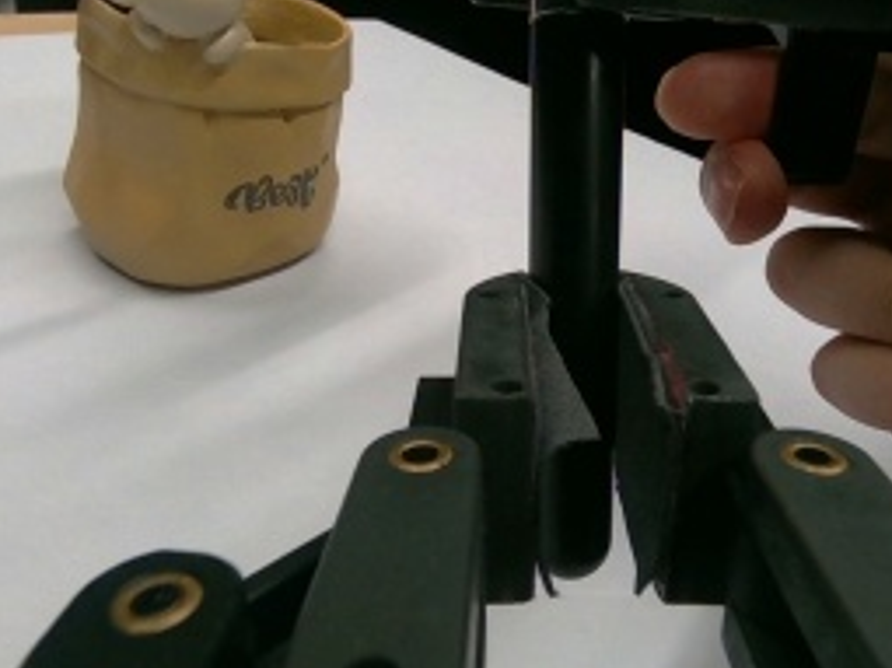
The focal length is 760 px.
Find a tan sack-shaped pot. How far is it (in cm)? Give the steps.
Position in the image: (201, 173)
Endpoints: (79, 125), (334, 146)
Size in the image = √((334 - 79)² + (146 - 125)²) = 256 px
Physical size ≈ 7.4 cm
Depth = focal length · physical size / size in the image = 760 · 7.4 / 256 = 22.0 cm
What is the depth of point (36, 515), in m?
0.161
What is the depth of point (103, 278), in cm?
23.5
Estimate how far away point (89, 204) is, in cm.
22.7
